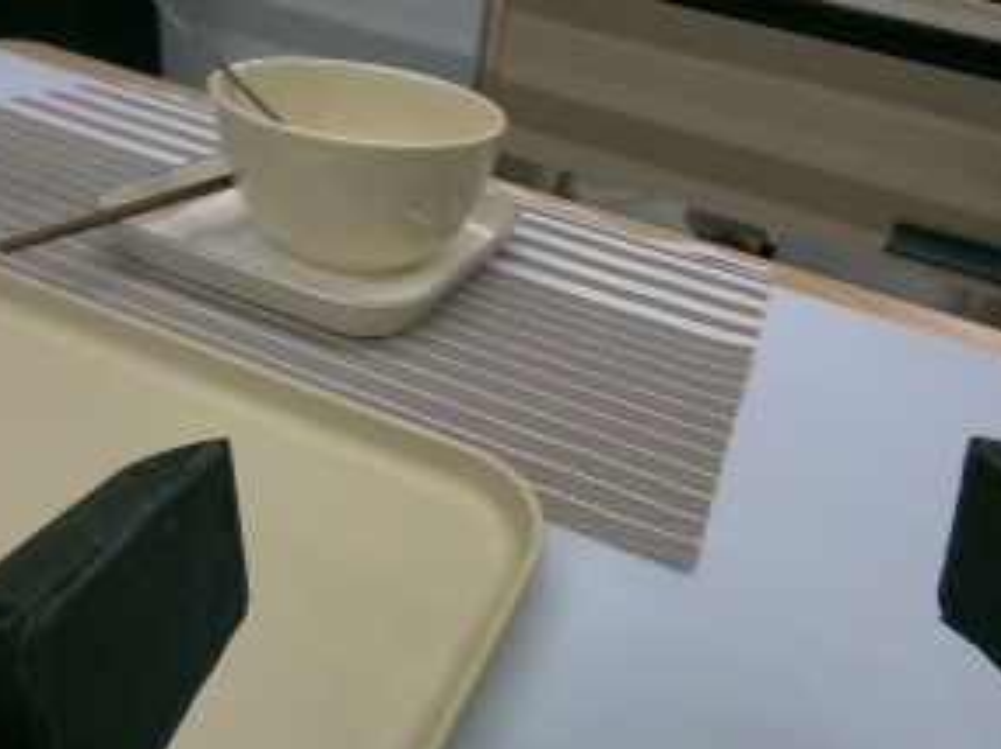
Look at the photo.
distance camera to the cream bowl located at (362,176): 28 cm
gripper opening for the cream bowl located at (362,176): 10 cm
